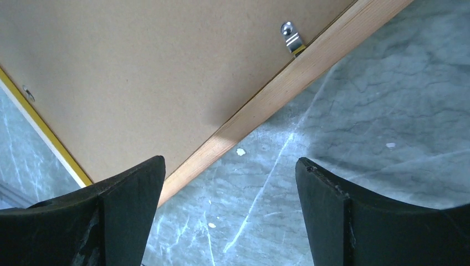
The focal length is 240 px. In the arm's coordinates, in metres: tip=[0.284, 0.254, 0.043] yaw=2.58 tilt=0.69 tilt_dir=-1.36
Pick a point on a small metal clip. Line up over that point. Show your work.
Small metal clip: pixel (289, 32)
Where the gripper would land: (254, 142)
Offset right in the picture ≈ 0.022 m
Offset up in the picture ≈ 0.074 m
Picture right, in the arm's axes = (cos(yaw), sin(yaw)) = (cos(2.58), sin(2.58)) = (-0.846, 0.533)
Picture up, in the arm's axes = (-sin(yaw), cos(yaw)) = (-0.533, -0.846)
Move = offset right × picture right + offset up × picture up = 0.022 × (-0.846, 0.533) + 0.074 × (-0.533, -0.846) = (-0.058, -0.051) m
New position = tip + move = (0.284, 0.254) + (-0.058, -0.051) = (0.226, 0.203) m
Length of the move = √((-0.058)² + (-0.051)²) = 0.077 m
Lined up before moving (within 0.02 m)? 0.077 ≥ 0.02, so no
